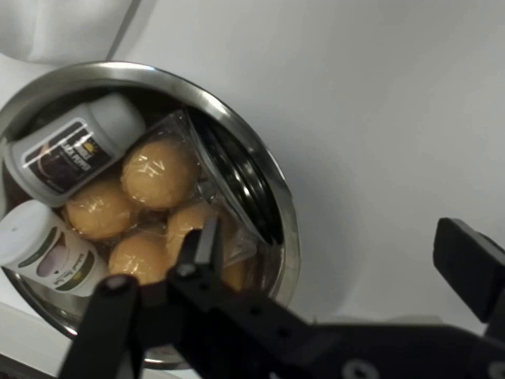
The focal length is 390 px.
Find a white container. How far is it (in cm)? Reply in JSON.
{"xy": [36, 246], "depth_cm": 22.5}
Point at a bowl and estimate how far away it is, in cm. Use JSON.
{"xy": [139, 79], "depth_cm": 20.3}
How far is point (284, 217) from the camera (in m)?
0.21
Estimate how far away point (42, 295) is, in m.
0.26
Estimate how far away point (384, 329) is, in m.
0.10
